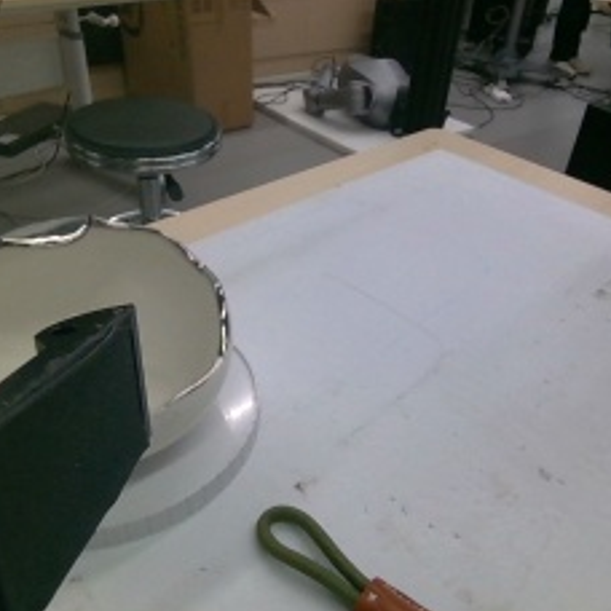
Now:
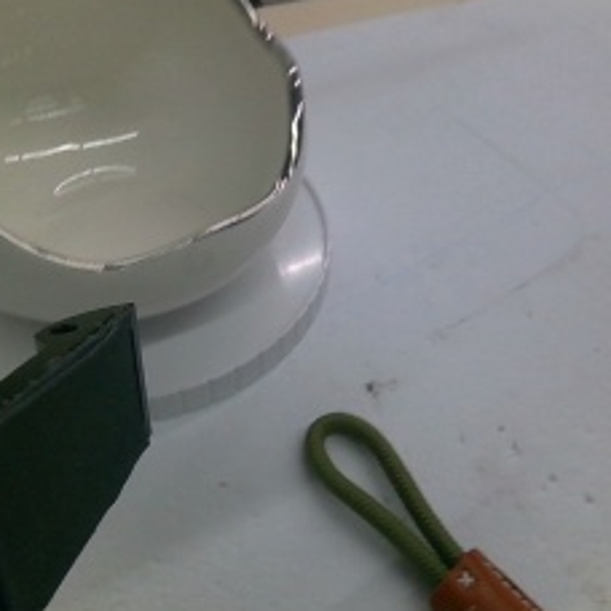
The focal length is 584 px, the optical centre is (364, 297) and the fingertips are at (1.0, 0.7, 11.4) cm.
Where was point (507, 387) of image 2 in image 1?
[395, 469]
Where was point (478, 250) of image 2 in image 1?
[366, 377]
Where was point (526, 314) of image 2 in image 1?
[404, 417]
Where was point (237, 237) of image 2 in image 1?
[195, 398]
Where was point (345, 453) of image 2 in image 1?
[285, 533]
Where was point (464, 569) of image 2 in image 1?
[370, 590]
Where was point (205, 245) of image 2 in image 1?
[174, 407]
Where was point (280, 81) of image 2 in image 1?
[209, 292]
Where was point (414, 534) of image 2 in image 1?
[336, 575]
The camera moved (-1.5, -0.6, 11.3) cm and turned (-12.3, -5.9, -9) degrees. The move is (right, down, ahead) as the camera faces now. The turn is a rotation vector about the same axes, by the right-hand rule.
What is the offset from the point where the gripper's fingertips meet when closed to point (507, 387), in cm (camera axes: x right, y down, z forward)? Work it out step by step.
Match in image 1: (395, 469)
Lens distortion: small
With the camera's turn undone = (395, 469) rotated by (12.3, 5.9, 9) degrees = (436, 347)
Disparity in x = 436 − 507 = -71 px
Pixels from centre = 436 − 364 = 72 px
Depth = (focal length × move right − pixels from centre × move ahead) / disparity = (584 × (-1.5) − 72 × 11.3) / (-71) = (-876 − 813.6) / (-71) = -1689.6 / (-71) = 23.8 cm
Right of the camera = (x − centre x) × depth / focal length = (507 − 364) × 23.8 / 584 = 5.8 cm
Down from the camera = (y − centre y) × depth / focal length = (387 − 297) × 23.8 / 584 = 3.7 cm
Offset = (right, down, depth) − fingertips = (5.8, 3.7, 23.8) − (1.0, 0.7, 11.4) = (4.8, 3.0, 12.4) cm
Between the fingers? no
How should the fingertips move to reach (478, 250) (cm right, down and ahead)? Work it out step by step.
Match in image 1: (366, 377)
Lens distortion: small
With the camera's turn undone = (366, 377) rotated by (12.3, 5.9, 9) degrees = (423, 256)
Disparity in x = 423 − 478 = -55 px
Pixels from centre = 423 − 364 = 59 px
Depth = (focal length × move right − pixels from centre × move ahead) / disparity = (584 × (-1.5) − 59 × 11.3) / (-55) = (-876 − 666.7) / (-55) = -1542.7 / (-55) = 28.0 cm
Right of the camera = (x − centre x) × depth / focal length = (478 − 364) × 28.0 / 584 = 5.5 cm
Down from the camera = (y − centre y) × depth / focal length = (250 − 297) × 28.0 / 584 = -2.3 cm
Offset = (right, down, depth) − fingertips = (5.5, -2.3, 28.0) − (1.0, 0.7, 11.4) = (4.5, -3.0, 16.6) cm
Between the fingers? no
